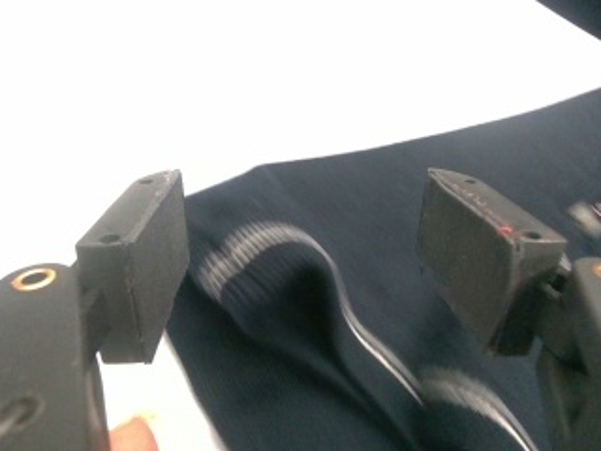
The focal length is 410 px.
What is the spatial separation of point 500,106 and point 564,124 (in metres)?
0.049

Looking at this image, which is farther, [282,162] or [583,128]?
[583,128]

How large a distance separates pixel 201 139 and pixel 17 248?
4.08 inches

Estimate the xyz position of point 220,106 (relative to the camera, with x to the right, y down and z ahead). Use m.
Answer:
(-0.048, -0.072, 0.244)

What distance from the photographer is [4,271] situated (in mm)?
149

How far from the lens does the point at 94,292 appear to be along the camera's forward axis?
2.78 inches

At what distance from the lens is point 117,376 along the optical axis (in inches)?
5.56

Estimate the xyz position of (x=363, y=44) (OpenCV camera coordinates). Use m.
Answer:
(0.054, -0.157, 0.354)

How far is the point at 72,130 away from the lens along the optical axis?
0.202 metres

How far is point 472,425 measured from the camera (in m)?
0.156

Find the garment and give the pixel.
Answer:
(355, 217)

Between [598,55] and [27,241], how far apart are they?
627mm

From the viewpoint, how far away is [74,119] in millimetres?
207

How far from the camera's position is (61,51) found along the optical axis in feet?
0.788

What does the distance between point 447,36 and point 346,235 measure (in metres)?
0.318

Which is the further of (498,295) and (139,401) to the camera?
(139,401)

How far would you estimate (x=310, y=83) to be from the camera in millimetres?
288

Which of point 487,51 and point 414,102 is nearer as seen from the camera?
point 414,102
